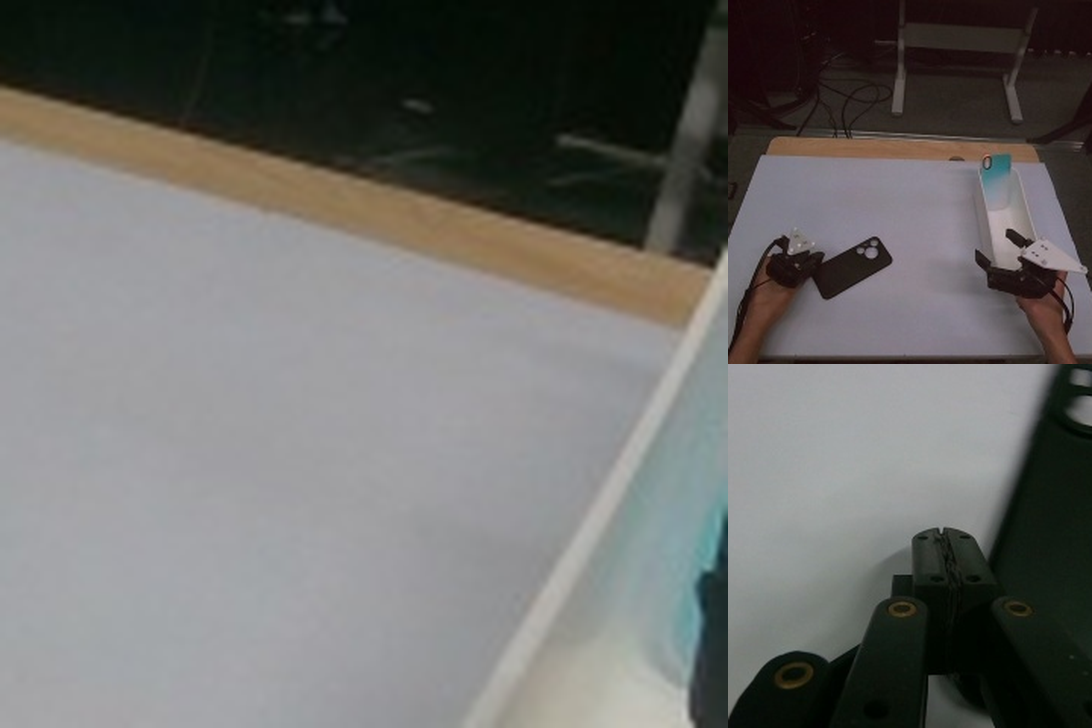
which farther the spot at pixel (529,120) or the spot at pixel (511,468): the spot at pixel (529,120)
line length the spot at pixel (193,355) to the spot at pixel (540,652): 0.8 ft
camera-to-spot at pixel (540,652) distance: 0.5 ft
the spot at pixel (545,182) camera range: 6.8 ft
